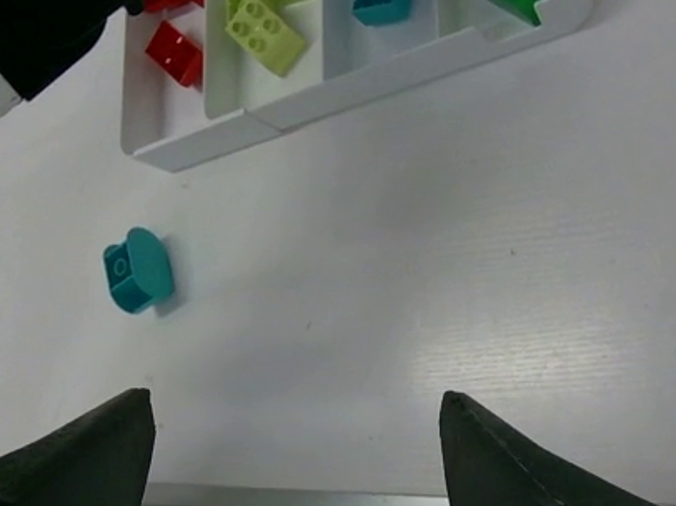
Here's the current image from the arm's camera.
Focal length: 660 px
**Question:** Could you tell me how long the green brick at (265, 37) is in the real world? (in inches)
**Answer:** 2.1 in

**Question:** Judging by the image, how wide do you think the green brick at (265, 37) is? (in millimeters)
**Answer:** 31 mm

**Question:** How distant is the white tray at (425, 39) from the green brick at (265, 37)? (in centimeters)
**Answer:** 11.5 cm

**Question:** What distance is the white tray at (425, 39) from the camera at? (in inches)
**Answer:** 16.3 in

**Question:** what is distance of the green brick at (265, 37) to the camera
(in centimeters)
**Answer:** 45.6 cm

